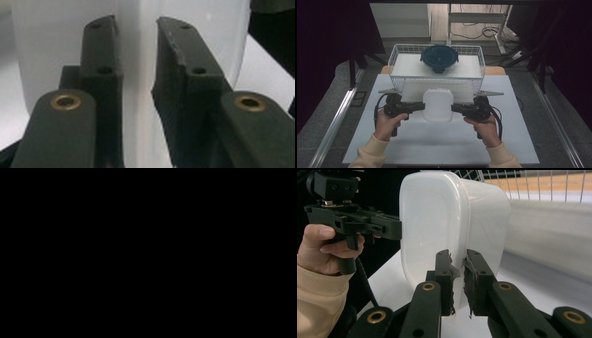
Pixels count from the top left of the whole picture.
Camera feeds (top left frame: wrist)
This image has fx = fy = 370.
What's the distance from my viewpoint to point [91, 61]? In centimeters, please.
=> Point [91, 61] sits about 8.8 centimeters away.
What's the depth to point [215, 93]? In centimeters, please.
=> 8.5 centimeters.
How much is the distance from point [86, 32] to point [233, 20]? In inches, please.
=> About 4.2 inches apart.
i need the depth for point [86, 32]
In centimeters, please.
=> Roughly 10.6 centimeters.
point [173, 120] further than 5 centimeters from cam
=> yes
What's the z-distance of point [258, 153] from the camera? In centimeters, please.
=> That's 6.4 centimeters.
